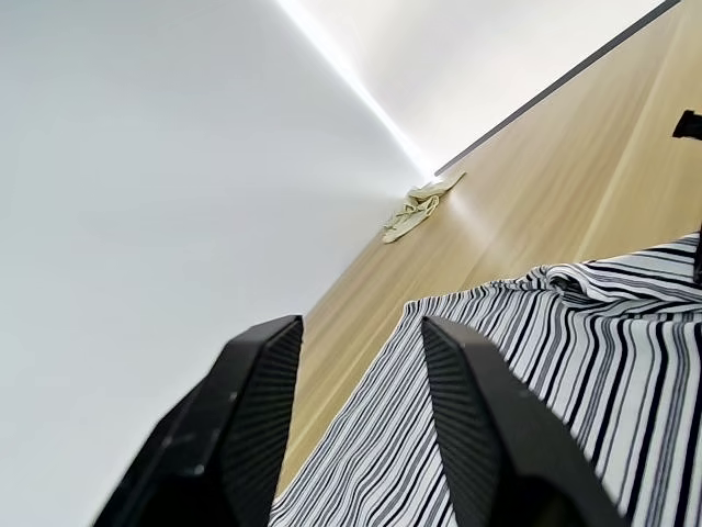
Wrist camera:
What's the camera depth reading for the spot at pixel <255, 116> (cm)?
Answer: 77.0 cm
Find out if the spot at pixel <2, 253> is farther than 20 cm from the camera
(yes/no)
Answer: yes
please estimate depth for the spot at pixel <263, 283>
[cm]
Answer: 74.6 cm
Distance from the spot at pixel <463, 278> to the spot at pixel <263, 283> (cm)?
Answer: 48.0 cm
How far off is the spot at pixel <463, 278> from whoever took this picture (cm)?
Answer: 40.7 cm
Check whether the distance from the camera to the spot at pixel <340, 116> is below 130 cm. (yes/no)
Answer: yes
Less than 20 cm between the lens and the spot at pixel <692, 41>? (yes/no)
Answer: no
